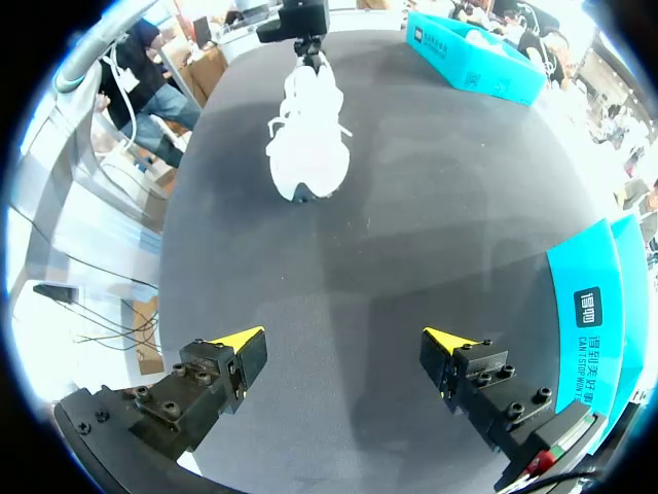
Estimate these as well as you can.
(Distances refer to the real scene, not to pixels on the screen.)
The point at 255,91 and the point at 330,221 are 43.4 cm apart.
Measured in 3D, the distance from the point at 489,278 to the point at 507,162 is 23.4 cm.
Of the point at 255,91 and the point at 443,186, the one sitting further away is the point at 255,91.
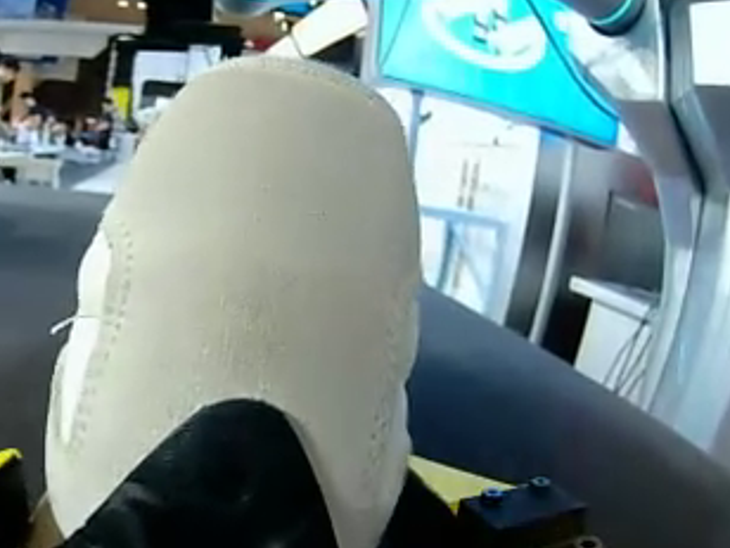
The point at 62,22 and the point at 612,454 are 651.1 cm apart.
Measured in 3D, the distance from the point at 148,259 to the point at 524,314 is 223.5 cm.
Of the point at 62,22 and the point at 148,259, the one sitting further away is the point at 62,22.
